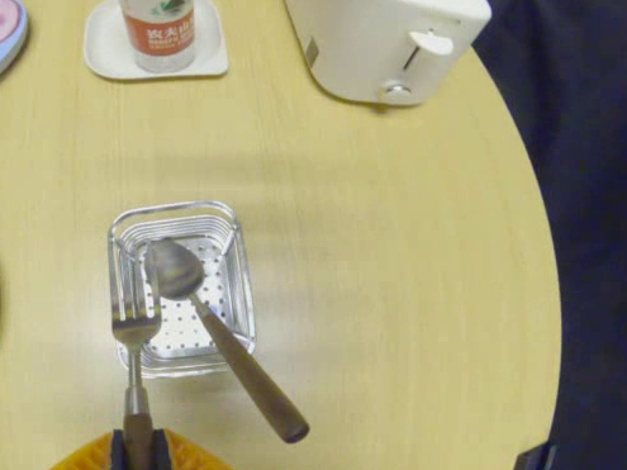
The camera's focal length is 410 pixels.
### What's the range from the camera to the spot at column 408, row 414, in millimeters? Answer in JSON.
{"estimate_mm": 334}

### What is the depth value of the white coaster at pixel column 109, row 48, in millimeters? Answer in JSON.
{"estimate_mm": 333}

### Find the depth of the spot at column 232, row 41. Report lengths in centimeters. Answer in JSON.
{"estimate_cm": 37.2}

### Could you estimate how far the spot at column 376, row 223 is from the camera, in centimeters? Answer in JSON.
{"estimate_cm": 36.3}

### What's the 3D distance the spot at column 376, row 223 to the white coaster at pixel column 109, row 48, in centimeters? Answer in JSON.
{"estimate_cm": 31.9}

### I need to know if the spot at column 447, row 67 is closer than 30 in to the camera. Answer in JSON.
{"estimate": true}

